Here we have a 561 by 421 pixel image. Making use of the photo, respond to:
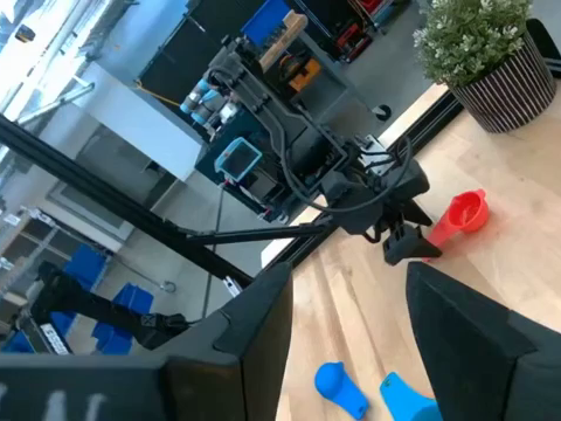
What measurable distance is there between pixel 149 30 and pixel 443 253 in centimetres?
512.1

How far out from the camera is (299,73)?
3.89 m

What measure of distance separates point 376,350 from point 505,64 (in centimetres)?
45.4

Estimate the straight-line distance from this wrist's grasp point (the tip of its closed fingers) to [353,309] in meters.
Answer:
0.56

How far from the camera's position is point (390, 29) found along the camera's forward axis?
4079 millimetres

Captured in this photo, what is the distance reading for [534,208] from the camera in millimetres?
473

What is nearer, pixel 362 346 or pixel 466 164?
pixel 362 346

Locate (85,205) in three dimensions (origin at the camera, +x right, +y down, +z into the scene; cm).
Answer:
(-234.3, -6.2, 475.6)

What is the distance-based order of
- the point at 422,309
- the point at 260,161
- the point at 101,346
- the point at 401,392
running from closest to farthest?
1. the point at 422,309
2. the point at 401,392
3. the point at 260,161
4. the point at 101,346

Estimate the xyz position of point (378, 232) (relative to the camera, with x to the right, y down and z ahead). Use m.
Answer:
(0.148, 0.033, 0.560)

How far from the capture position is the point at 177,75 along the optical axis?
4.59 metres

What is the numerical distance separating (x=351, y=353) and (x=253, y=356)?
0.57 m

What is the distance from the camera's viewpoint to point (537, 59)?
1.730 ft

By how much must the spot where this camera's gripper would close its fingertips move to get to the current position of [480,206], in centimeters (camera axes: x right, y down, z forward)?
(26.2, -2.5, 39.9)

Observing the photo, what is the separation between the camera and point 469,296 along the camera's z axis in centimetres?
7.8

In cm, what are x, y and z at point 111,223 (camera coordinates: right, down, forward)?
(-209.2, 16.9, 487.5)

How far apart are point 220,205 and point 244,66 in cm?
419.4

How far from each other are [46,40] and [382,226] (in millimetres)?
4999

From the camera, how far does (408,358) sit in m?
0.49

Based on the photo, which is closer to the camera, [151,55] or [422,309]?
[422,309]

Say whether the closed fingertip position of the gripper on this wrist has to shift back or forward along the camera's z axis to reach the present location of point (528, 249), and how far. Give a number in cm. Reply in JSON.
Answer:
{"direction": "forward", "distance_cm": 33.8}

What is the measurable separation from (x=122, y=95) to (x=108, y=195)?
5.04m

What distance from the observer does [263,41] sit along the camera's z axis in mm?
2948

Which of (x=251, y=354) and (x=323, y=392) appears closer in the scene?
(x=251, y=354)

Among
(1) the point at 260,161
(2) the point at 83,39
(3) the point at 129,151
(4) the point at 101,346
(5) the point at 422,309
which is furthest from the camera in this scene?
(3) the point at 129,151

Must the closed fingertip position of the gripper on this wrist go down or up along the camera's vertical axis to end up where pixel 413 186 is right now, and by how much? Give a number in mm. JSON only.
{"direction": "up", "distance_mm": 53}

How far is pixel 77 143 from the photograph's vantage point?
5177 mm
